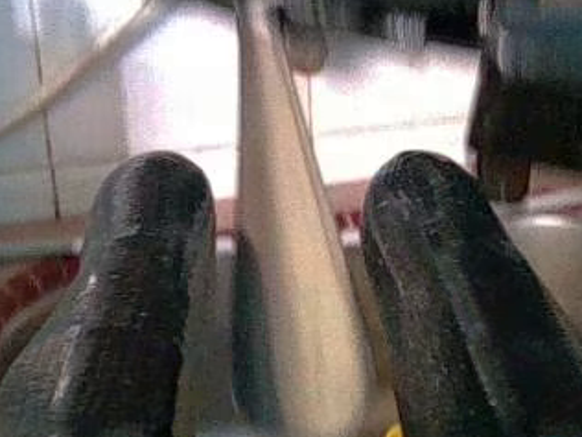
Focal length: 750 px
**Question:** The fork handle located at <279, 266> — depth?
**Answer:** 100 mm

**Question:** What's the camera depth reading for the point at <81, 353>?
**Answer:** 63 mm

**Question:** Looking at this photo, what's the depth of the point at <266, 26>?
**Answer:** 121 mm

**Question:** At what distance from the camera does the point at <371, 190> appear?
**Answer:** 100 mm

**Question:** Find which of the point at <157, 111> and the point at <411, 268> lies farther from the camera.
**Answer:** the point at <157, 111>

